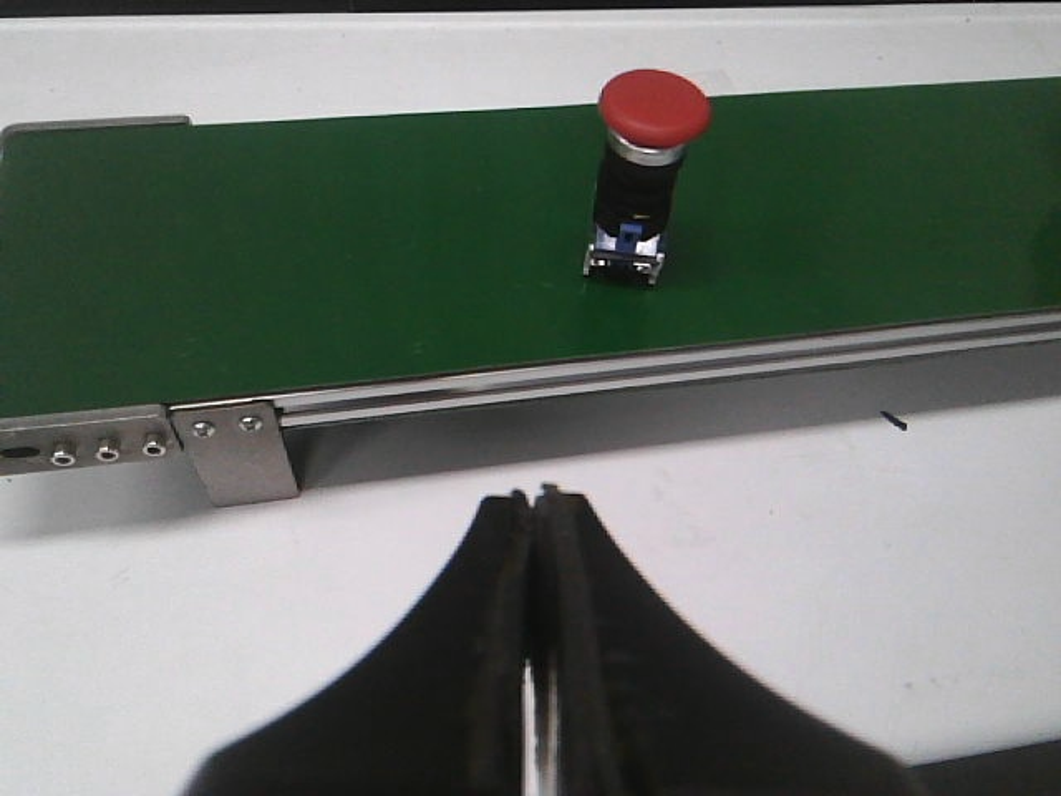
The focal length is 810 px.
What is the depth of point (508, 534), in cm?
10.5
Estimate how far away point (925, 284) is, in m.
0.34
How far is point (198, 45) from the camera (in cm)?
51.4
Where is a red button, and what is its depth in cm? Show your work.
Position in the image: (650, 106)
Edges: (600, 109), (710, 109)
Span in pixels = 710 − 600 = 110 px
Actual span ≈ 3.7 cm
Depth = focal length × actual span / span in pixels = 810 × 3.7 / 110 = 27.2 cm
